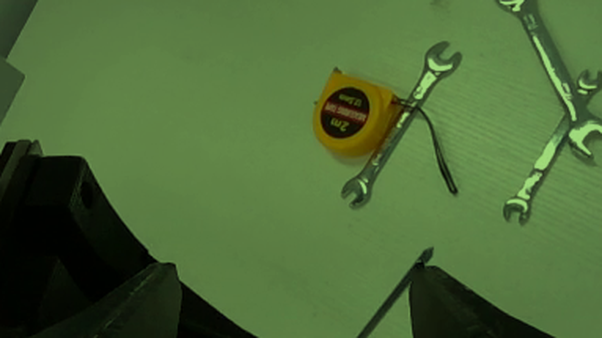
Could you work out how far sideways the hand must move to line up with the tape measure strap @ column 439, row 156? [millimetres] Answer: 99 right
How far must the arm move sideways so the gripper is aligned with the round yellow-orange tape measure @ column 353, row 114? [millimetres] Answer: 42 right
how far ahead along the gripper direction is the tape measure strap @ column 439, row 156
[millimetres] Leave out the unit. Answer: 212
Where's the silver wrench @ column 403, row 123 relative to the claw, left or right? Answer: right
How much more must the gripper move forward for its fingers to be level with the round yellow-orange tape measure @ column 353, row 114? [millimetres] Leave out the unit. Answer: 251
